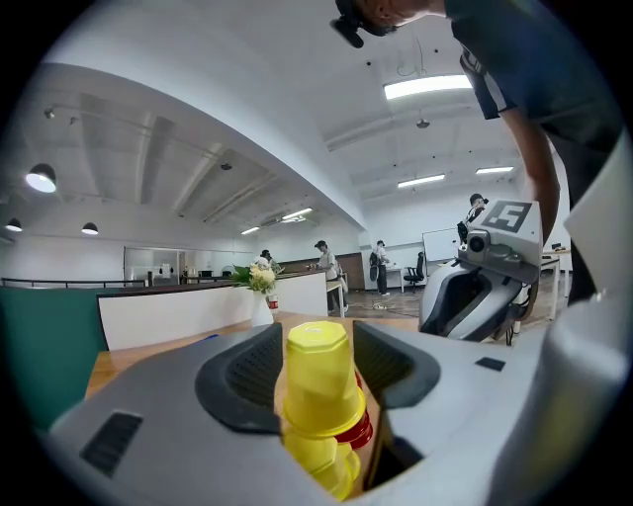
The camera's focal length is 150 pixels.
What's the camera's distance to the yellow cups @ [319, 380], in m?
0.08

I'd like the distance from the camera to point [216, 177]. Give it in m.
3.04

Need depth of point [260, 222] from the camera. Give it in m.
5.57

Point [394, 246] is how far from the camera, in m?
4.50

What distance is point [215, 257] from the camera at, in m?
5.01

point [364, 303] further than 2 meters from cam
Yes.

